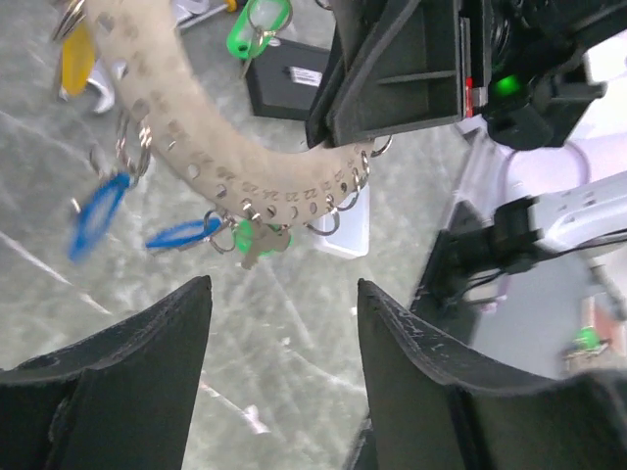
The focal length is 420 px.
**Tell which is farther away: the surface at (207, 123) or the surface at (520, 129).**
surface at (520, 129)

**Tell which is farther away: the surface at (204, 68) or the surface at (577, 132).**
surface at (204, 68)

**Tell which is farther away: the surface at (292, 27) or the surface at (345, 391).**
surface at (292, 27)

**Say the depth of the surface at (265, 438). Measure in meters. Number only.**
0.403

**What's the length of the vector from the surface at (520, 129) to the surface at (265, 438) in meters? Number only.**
0.348

